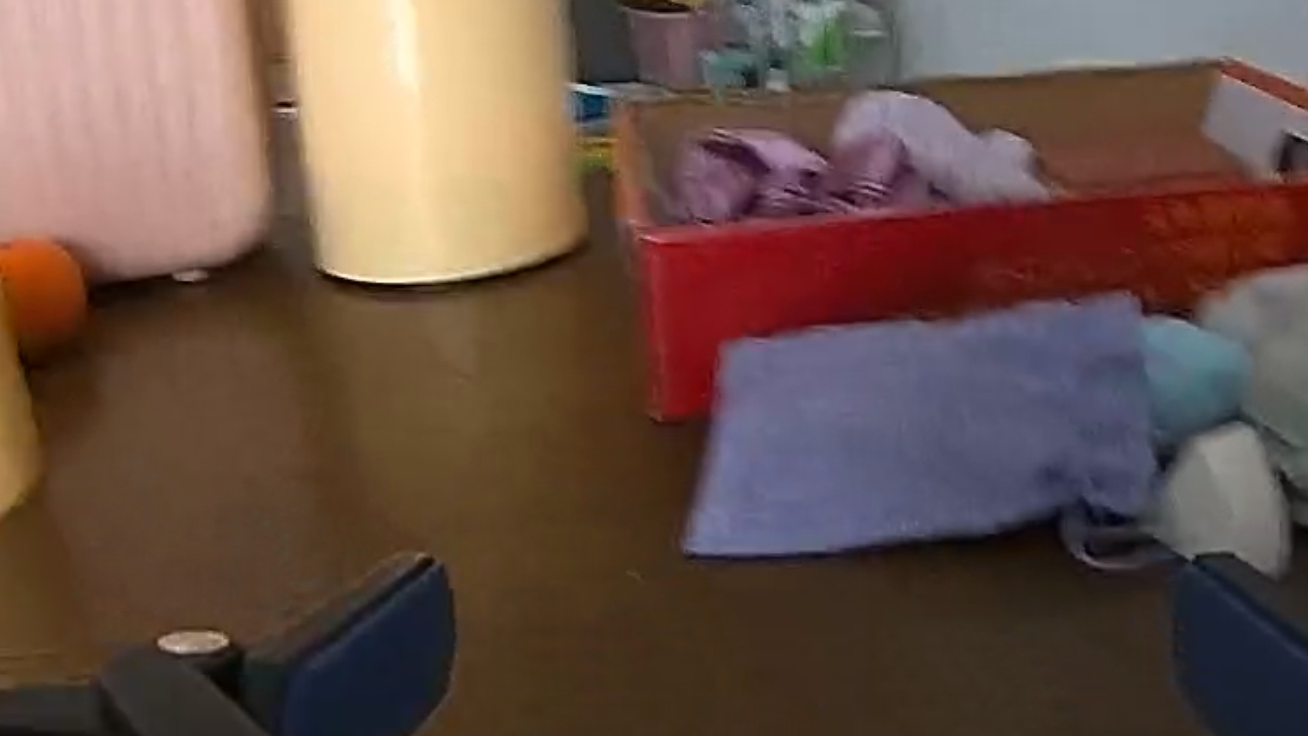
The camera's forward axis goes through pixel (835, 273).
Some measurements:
**Question:** quick one: x, y, z of the purple cloth pouch from the camera in cm? axes x right, y down, z forward.
**Answer:** (2.6, 4.9, 37.5)

